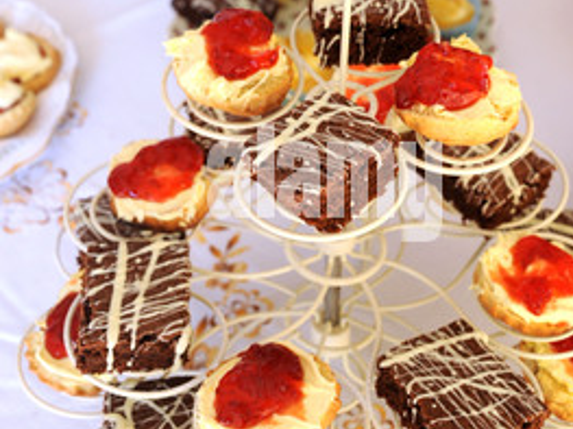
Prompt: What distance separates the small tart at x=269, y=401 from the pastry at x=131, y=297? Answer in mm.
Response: Roughly 92 millimeters.

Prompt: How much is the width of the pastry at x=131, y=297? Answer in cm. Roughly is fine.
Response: Roughly 5 centimeters.

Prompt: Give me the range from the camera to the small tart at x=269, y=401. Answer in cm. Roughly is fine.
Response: Roughly 62 centimeters.

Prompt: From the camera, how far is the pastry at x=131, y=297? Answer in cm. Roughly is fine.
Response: Roughly 66 centimeters.

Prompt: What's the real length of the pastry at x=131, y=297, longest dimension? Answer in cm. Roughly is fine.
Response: Roughly 8 centimeters.

